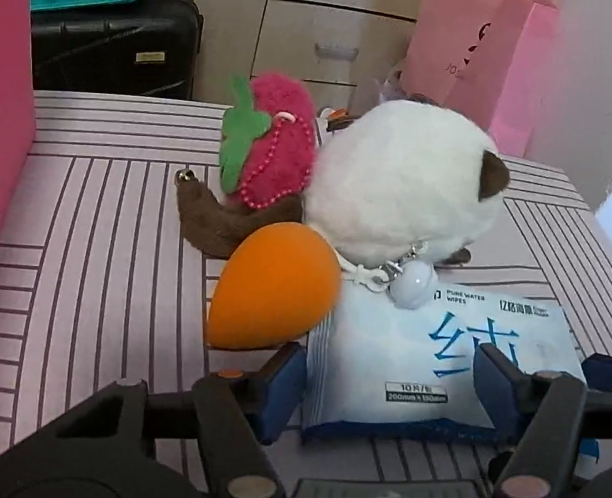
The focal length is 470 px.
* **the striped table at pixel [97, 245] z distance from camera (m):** 0.185
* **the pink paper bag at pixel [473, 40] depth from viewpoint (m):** 0.634
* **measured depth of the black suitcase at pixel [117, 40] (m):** 0.629
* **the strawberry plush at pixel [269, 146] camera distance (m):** 0.185
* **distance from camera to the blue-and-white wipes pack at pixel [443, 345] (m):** 0.171
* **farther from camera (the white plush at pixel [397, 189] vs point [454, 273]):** point [454, 273]
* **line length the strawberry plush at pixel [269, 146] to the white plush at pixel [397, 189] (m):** 0.055
